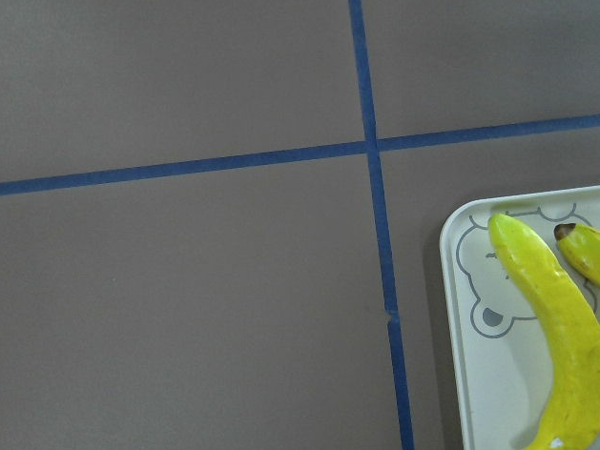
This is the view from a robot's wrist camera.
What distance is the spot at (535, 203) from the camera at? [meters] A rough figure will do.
It's about 0.35 meters away.
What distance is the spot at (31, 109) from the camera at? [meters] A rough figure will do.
It's about 0.35 meters away.
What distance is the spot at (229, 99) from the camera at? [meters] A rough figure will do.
It's about 0.35 meters away.
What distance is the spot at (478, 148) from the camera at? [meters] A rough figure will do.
It's about 0.35 meters away.
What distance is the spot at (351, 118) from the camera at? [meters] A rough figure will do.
It's about 0.35 meters away.
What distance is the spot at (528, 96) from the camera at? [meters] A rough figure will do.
It's about 0.35 meters away.
